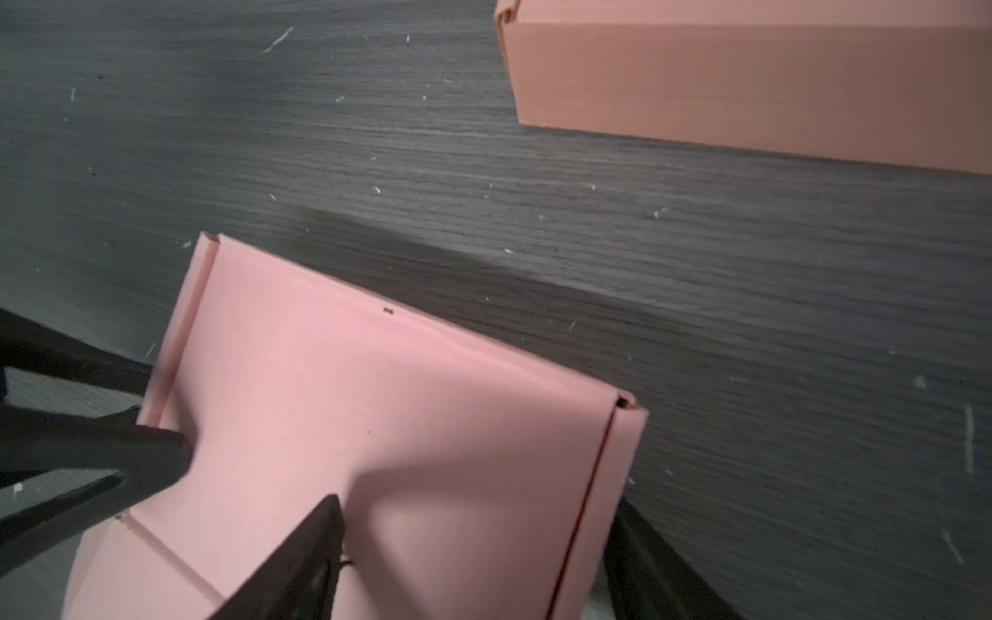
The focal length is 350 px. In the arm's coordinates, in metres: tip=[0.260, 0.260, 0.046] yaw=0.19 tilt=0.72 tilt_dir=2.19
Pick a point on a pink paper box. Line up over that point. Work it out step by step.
Pink paper box: pixel (470, 446)
Where the gripper would land: (470, 511)
Offset right in the picture ~ 0.003 m
Offset up in the picture ~ 0.017 m
Picture right, in the arm's axes = (cos(yaw), sin(yaw)) = (cos(0.19), sin(0.19)) = (0.982, 0.189)
Picture up, in the arm's axes = (-sin(yaw), cos(yaw)) = (-0.189, 0.982)
Move = offset right * picture right + offset up * picture up = 0.003 * (0.982, 0.189) + 0.017 * (-0.189, 0.982) = (0.000, 0.017) m
New position = tip + move = (0.260, 0.260) + (0.000, 0.017) = (0.260, 0.277) m
Length of the move = sqrt(0.000**2 + 0.017**2) = 0.017 m
Lined up to begin with (within 0.02 m)? 0.017 < 0.02, so yes
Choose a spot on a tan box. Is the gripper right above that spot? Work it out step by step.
Tan box: pixel (863, 80)
Where the gripper would land: (470, 511)
Offset right in the picture ~ 0.101 m
Offset up in the picture ~ 0.101 m
Picture right, in the arm's axes = (cos(yaw), sin(yaw)) = (cos(0.19), sin(0.19)) = (0.982, 0.189)
Picture up, in the arm's axes = (-sin(yaw), cos(yaw)) = (-0.189, 0.982)
Move = offset right * picture right + offset up * picture up = 0.101 * (0.982, 0.189) + 0.101 * (-0.189, 0.982) = (0.080, 0.118) m
New position = tip + move = (0.260, 0.260) + (0.080, 0.118) = (0.340, 0.378) m
Length of the move = sqrt(0.080**2 + 0.118**2) = 0.143 m
Lined up (within 0.02 m)? 0.143 >= 0.02, so no
